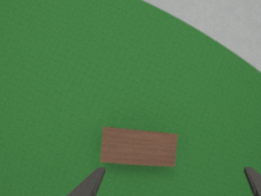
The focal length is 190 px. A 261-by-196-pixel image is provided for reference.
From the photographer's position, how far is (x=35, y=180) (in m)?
0.29

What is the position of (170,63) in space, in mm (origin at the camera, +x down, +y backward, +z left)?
(-63, -342, -72)

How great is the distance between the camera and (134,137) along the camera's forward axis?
26.8 cm

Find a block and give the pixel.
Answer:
(138, 147)

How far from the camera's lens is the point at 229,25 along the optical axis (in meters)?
1.43

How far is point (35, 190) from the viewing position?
0.29 meters

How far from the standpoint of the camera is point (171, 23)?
354 millimetres

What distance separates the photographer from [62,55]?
0.32m

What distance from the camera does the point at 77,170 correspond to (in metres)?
0.30

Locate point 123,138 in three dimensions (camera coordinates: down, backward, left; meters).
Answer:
(0.055, -0.266, 0.011)

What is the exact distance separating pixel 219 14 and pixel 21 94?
5.336ft

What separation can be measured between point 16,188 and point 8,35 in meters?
0.28

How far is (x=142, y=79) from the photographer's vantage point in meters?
0.33

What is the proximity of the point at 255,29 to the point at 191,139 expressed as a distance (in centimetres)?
171.4
